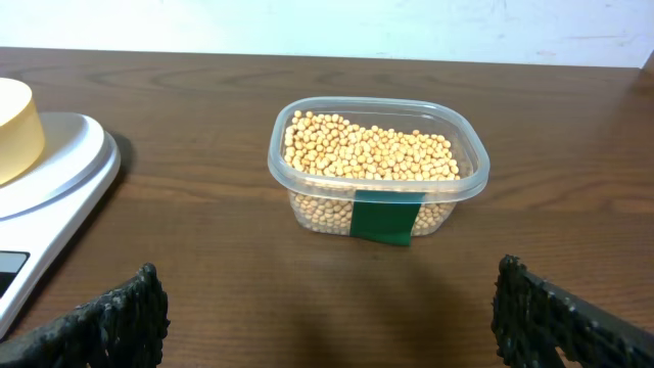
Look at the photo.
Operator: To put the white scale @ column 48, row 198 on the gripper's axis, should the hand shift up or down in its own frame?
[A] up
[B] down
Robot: B
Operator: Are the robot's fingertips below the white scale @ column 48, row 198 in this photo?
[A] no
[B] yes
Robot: B
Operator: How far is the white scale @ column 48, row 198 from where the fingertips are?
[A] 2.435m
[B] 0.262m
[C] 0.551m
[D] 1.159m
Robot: B
